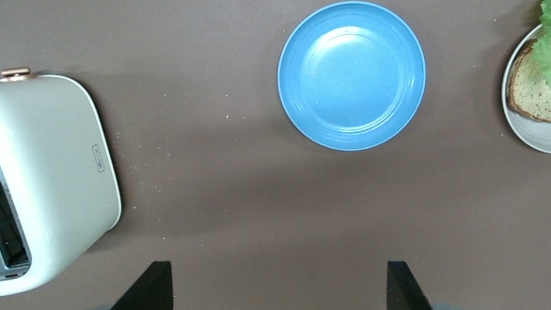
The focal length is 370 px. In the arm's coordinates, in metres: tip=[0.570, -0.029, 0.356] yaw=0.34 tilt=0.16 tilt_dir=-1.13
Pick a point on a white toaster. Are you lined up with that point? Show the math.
White toaster: at (59, 197)
Spot straight below the gripper: (292, 115)
Gap right in the image ≈ -0.254 m
Gap up in the image ≈ -0.062 m
Image right, in the arm's axes = (cos(yaw), sin(yaw)) = (cos(0.34), sin(0.34)) = (0.943, 0.333)
Image up, in the arm's axes = (-sin(yaw), cos(yaw)) = (-0.333, 0.943)
Move = gap right * image right + gap up * image up = -0.254 * (0.943, 0.333) + (-0.062) * (-0.333, 0.943) = (-0.219, -0.143) m
Goal = tip + move = (0.570, -0.029) + (-0.219, -0.143) = (0.351, -0.172) m
Distance to move = sqrt((-0.219)^2 + (-0.143)^2) = 0.262 m
Lined up (within 0.02 m)? 0.262 >= 0.02, so no
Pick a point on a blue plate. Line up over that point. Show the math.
Blue plate: at (352, 70)
Spot straight below the gripper: (292, 115)
Gap right in the image ≈ 0.084 m
Gap up in the image ≈ 0.056 m
Image right, in the arm's axes = (cos(yaw), sin(yaw)) = (cos(0.34), sin(0.34)) = (0.943, 0.333)
Image up, in the arm's axes = (-sin(yaw), cos(yaw)) = (-0.333, 0.943)
Move = gap right * image right + gap up * image up = 0.084 * (0.943, 0.333) + 0.056 * (-0.333, 0.943) = (0.061, 0.081) m
Goal = tip + move = (0.570, -0.029) + (0.061, 0.081) = (0.631, 0.052) m
Distance to move = sqrt(0.061^2 + 0.081^2) = 0.101 m
Lined up before moving (within 0.02 m)? 0.101 >= 0.02, so no
